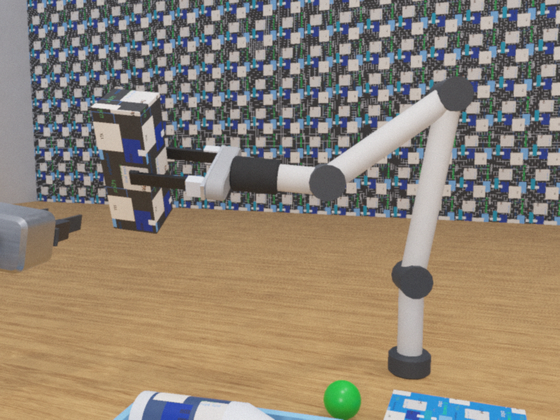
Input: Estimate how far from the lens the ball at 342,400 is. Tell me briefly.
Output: Approximately 699 mm.
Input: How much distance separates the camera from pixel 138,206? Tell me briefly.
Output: Looks like 819 mm.
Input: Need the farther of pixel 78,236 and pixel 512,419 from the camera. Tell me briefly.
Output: Probably pixel 78,236.
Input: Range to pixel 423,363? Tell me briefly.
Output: Around 842 mm.
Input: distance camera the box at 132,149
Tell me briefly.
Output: I'd estimate 762 mm.
